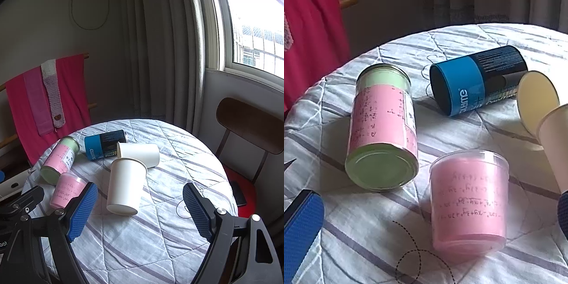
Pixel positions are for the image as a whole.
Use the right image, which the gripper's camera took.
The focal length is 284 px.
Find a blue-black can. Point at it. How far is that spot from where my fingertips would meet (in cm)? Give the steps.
Where the fingertips would meet: pixel (438, 185), depth ≈ 13.1 cm
Blue-black can: pixel (477, 79), depth ≈ 31.1 cm
Ahead = object depth - fingertip depth = 31.1 - 13.1 = 18.0 cm
Right of the fingertips ≈ 4.4 cm
Down from the fingertips ≈ -7.0 cm
Distance = sqrt(ahead^2 + right^2 + down^2) = sqrt(18.0^2 + 4.4^2 + (-7.0)^2) = 19.8 cm
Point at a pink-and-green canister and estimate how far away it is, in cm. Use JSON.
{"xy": [383, 129], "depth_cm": 24.2}
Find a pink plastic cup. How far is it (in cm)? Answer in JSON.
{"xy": [470, 203], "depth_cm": 19.0}
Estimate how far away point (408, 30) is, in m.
1.553
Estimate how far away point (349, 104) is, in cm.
37.1
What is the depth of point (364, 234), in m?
0.227
